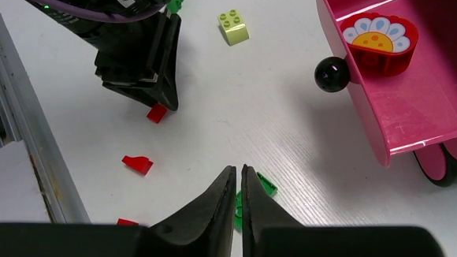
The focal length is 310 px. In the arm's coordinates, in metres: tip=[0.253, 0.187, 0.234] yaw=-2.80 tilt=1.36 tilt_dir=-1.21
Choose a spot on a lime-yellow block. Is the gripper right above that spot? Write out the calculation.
Lime-yellow block: at (233, 27)
Spot straight below the gripper: (264, 242)
Error right in the image ≈ -0.041 m
Error up in the image ≈ 0.299 m
Image right, in the arm's axes = (cos(yaw), sin(yaw)) = (cos(-2.80), sin(-2.80)) = (-0.942, -0.335)
Image up, in the arm's axes = (-sin(yaw), cos(yaw)) = (0.335, -0.942)
Move = error right * image right + error up * image up = -0.041 * (-0.942, -0.335) + 0.299 * (0.335, -0.942) = (0.139, -0.268) m
New position = tip + move = (0.253, 0.187) + (0.139, -0.268) = (0.392, -0.081) m
Length of the move = sqrt(0.139^2 + (-0.268)^2) = 0.302 m
Lined up (within 0.02 m)? 0.302 >= 0.02, so no
